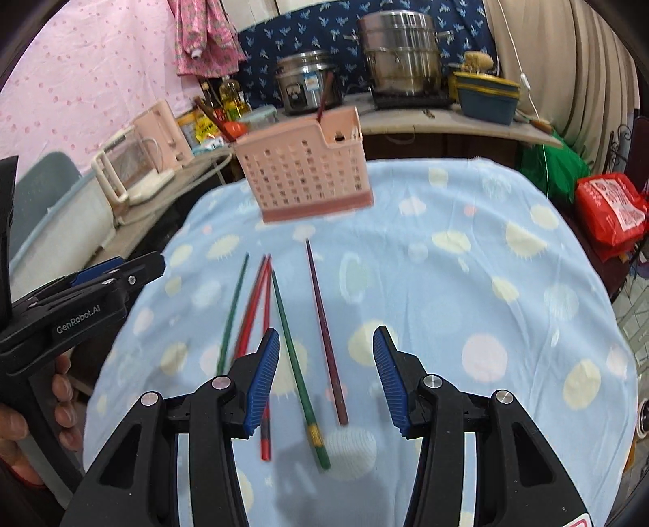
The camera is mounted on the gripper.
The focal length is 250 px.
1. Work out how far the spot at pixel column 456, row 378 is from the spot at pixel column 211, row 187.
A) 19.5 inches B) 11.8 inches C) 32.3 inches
C
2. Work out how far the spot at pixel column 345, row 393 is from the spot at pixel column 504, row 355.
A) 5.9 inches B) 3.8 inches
A
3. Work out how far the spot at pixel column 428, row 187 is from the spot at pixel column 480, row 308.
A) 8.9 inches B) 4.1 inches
A
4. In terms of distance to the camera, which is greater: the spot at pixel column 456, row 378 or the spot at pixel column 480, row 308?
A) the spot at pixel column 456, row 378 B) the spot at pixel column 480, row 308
B
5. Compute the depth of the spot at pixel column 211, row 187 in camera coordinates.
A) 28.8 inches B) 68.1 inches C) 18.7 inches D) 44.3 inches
A
